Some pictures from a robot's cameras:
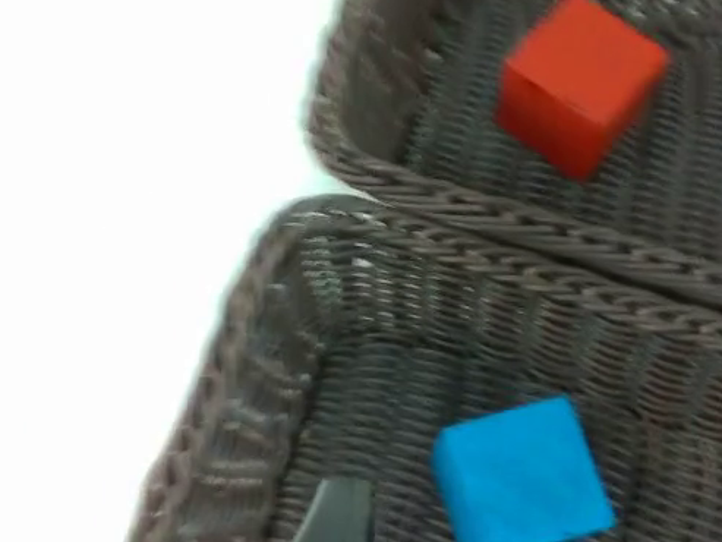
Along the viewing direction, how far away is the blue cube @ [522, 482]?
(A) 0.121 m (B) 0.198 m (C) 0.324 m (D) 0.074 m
(C)
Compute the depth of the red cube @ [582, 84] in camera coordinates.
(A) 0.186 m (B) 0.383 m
(B)
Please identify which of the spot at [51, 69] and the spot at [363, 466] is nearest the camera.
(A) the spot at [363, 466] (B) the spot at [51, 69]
(A)
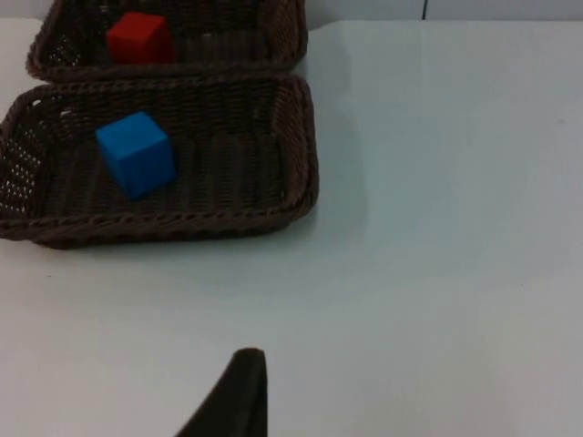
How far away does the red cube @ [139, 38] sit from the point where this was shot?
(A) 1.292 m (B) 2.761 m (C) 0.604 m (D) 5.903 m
(C)
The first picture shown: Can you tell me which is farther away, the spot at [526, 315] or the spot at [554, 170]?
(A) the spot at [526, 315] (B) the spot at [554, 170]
(B)
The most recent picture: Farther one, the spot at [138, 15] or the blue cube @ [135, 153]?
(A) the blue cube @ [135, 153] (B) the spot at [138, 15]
(B)
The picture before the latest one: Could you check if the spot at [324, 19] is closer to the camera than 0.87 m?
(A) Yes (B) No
(A)
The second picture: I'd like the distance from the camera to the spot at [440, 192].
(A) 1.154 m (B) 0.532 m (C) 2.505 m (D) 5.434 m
(B)
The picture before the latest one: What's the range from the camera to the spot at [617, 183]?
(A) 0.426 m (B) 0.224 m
(A)
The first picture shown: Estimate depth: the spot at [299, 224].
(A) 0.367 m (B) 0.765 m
(A)
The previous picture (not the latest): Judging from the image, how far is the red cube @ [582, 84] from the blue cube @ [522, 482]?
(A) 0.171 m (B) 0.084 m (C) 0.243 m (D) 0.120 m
(A)
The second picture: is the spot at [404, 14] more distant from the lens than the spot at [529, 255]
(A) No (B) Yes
(B)
